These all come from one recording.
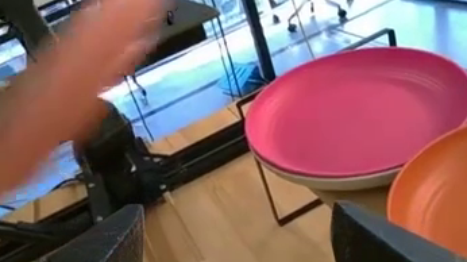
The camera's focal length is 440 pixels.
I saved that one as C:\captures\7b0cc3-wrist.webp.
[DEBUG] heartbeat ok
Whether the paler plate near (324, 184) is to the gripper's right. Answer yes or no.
Yes.
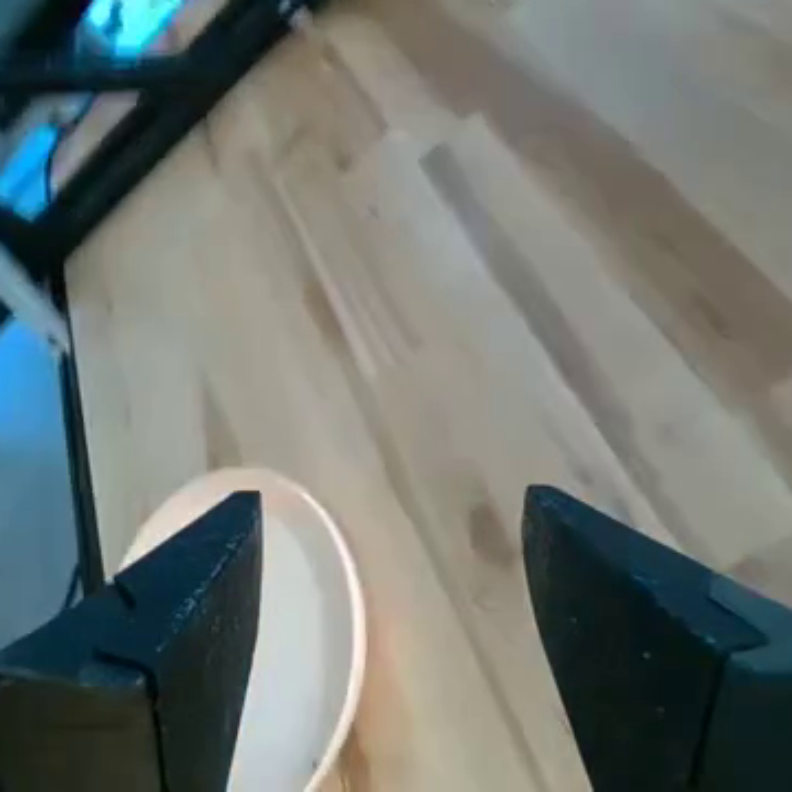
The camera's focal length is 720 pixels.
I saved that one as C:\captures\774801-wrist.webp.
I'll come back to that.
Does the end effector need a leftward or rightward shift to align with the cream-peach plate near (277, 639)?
left
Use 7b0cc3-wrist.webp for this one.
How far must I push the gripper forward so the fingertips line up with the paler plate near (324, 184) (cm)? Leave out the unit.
20.9
